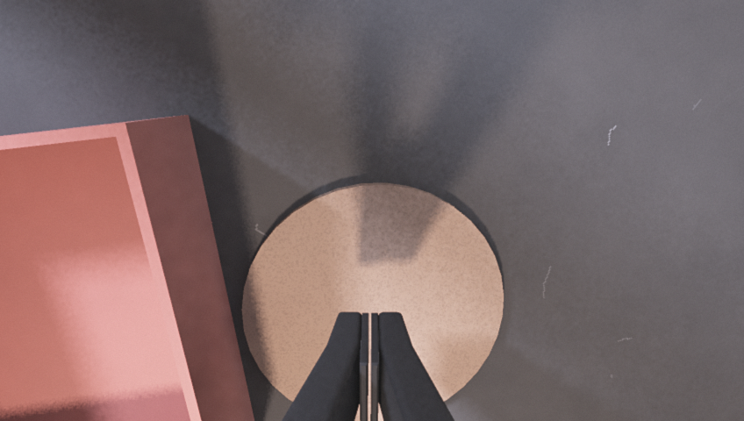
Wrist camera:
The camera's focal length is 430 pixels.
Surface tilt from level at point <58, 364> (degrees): 0
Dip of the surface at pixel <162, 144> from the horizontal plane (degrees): 90
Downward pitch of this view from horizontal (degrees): 74
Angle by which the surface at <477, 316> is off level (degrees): 0
